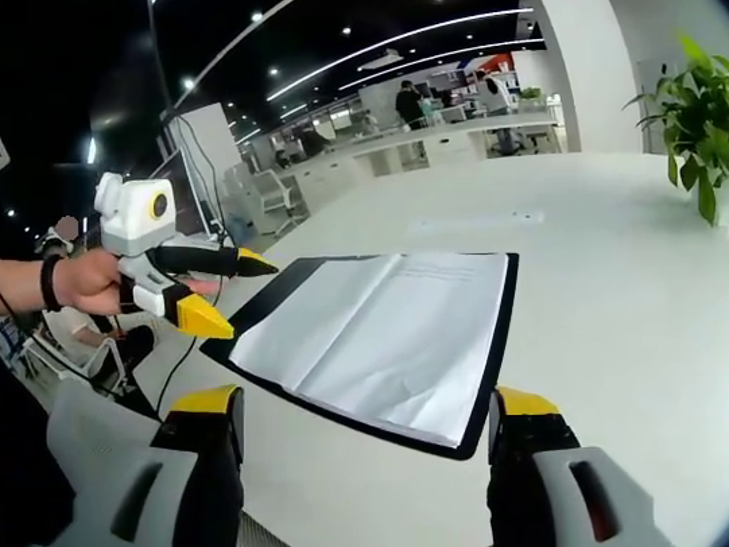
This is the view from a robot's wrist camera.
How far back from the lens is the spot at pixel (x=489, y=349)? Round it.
It's 27 centimetres away.
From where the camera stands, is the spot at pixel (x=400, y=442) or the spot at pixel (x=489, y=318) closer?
I'd say the spot at pixel (x=400, y=442).
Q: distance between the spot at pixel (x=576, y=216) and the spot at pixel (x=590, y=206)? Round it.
It's about 6 centimetres.
